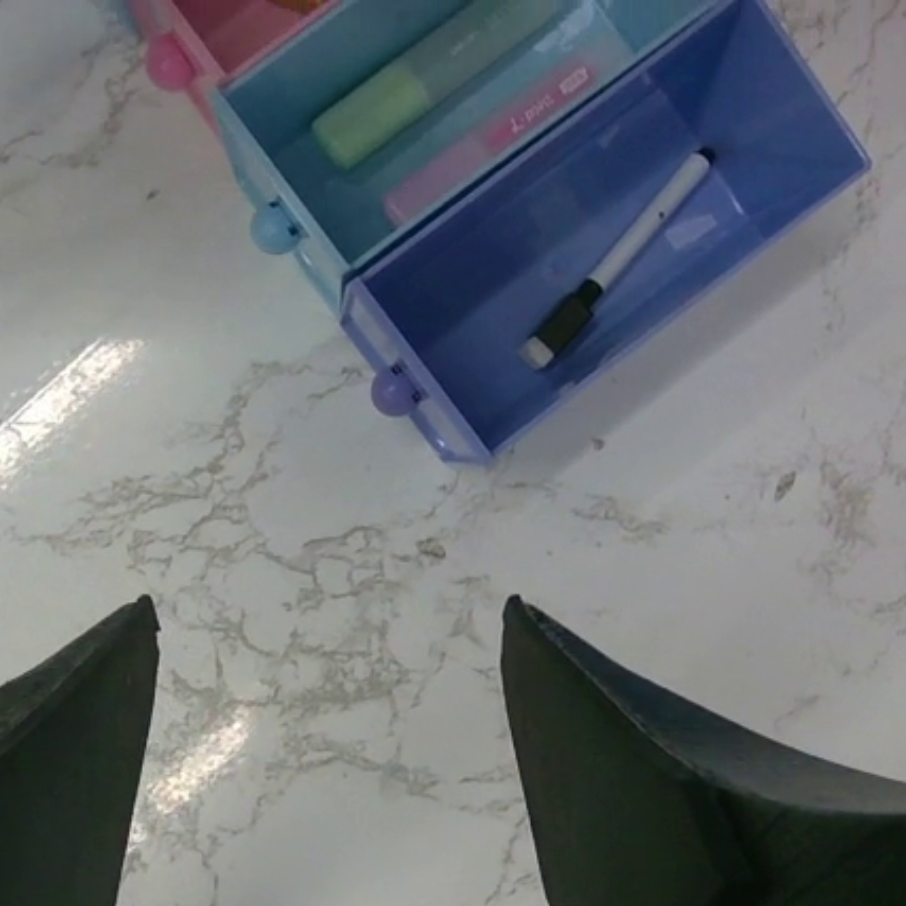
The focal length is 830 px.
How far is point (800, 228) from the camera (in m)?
0.346
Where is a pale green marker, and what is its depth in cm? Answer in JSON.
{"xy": [484, 30], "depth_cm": 32.4}
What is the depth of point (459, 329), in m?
0.340
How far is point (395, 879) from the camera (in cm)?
34.8
